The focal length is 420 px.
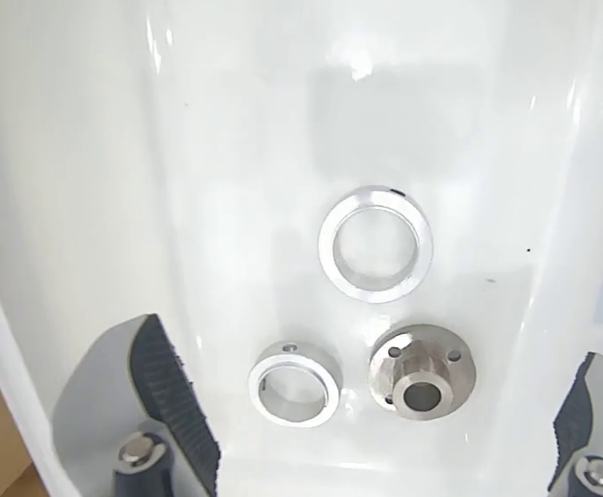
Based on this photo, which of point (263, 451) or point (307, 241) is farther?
point (263, 451)

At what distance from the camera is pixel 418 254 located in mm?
188

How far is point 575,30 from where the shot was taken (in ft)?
0.503

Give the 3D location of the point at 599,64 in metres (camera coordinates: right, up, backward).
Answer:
(0.112, 0.071, -0.153)

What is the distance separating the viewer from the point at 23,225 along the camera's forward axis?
0.232 metres

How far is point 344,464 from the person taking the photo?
0.239 meters

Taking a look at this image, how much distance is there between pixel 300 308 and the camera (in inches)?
8.38

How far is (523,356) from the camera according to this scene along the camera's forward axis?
0.629 feet

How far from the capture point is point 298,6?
0.578 ft

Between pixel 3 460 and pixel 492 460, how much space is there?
10.52 inches

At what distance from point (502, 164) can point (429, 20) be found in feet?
0.198

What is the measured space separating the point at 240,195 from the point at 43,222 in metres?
0.104

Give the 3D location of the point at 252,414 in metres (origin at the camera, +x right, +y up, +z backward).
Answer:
(-0.030, -0.098, -0.241)

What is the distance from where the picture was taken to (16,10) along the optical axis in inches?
7.90

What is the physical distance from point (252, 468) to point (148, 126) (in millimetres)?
202

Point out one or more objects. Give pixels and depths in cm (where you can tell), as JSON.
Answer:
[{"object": "wide plain ring", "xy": [375, 243]}, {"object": "round flanged hub", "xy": [421, 385], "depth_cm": 18.9}]

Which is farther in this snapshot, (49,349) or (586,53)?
(49,349)

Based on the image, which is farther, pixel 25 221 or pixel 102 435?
pixel 25 221
